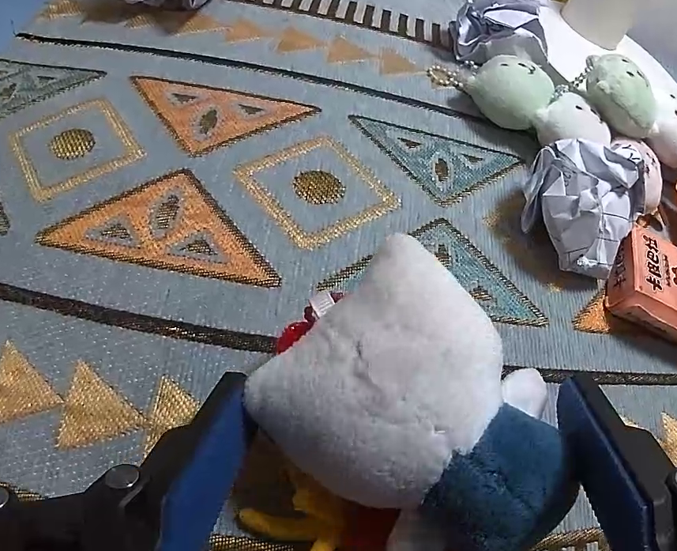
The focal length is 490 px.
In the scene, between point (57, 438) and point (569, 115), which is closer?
point (57, 438)

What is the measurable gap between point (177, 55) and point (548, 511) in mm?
228

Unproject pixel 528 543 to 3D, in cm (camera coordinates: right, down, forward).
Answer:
(4.0, 6.0, 9.0)

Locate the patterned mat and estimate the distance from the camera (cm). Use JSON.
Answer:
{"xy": [92, 214], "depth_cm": 15.5}

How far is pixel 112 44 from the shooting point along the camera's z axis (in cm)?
20.0

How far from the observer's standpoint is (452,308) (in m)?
0.109

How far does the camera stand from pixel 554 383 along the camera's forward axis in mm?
162

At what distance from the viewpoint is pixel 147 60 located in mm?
199

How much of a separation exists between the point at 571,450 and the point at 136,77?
0.215 m

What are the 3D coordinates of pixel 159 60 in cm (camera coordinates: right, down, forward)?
(-8.6, -9.8, 20.0)

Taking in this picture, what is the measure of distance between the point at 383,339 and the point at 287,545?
67 mm

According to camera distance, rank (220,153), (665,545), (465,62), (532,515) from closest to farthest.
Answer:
1. (665,545)
2. (532,515)
3. (220,153)
4. (465,62)

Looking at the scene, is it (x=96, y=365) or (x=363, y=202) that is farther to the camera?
(x=363, y=202)

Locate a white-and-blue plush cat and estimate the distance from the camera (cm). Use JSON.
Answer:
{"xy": [400, 396], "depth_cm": 10.0}

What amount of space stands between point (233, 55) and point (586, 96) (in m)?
0.176

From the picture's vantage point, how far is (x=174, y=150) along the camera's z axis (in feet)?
0.580

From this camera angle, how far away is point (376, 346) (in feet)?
0.344

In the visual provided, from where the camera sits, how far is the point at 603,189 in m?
0.173

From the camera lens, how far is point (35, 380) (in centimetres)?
12.4
